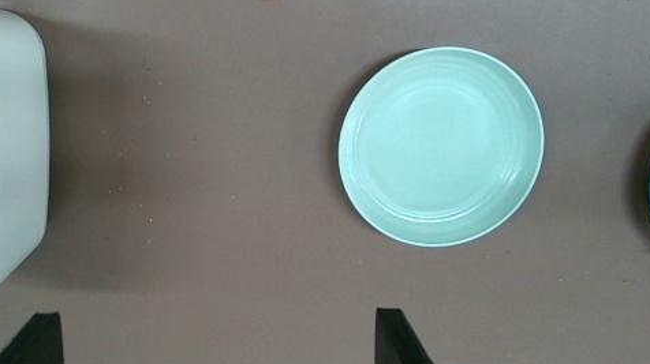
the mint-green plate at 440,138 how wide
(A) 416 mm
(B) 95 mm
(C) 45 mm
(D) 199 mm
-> D
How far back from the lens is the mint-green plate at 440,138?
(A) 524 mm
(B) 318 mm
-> A
